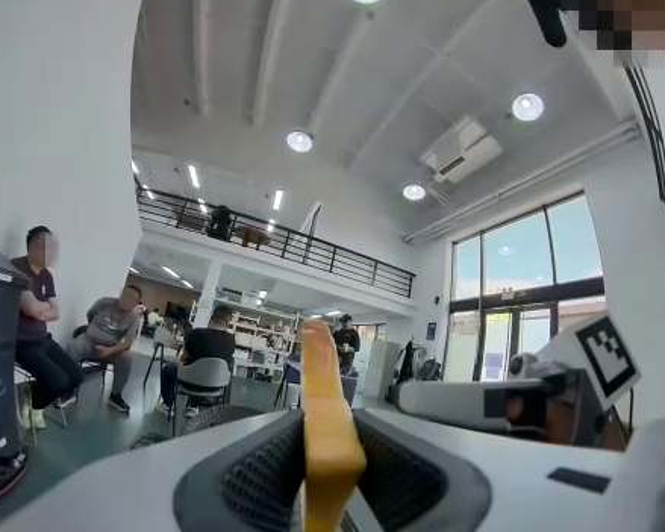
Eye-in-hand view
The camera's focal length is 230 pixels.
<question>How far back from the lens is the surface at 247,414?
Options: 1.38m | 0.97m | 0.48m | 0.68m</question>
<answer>0.97m</answer>
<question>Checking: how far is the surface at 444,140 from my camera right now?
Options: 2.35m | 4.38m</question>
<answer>4.38m</answer>
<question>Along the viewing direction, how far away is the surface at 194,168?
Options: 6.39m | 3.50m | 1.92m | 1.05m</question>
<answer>6.39m</answer>
